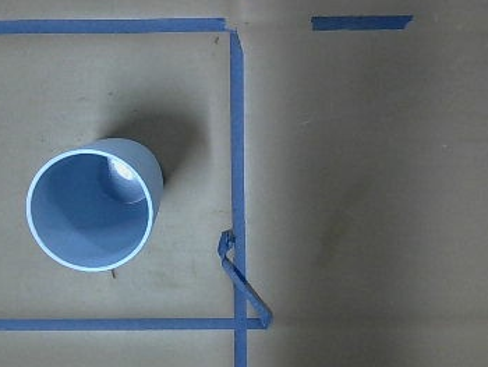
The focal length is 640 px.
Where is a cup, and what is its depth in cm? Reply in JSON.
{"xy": [92, 200], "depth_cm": 48.2}
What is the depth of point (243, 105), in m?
0.487
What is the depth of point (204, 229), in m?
0.507
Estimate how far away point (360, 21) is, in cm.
47.4
